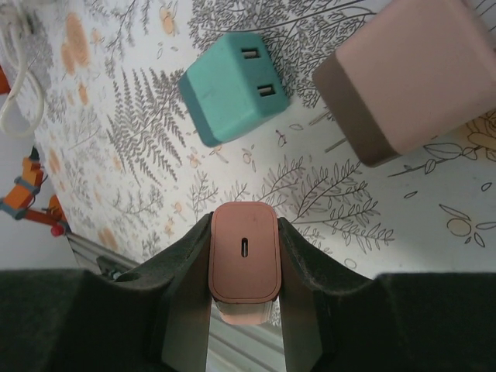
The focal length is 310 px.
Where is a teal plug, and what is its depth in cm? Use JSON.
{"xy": [231, 89], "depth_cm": 13.5}
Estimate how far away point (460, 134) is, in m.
0.104
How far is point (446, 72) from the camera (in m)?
0.080
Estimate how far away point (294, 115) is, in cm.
14.8
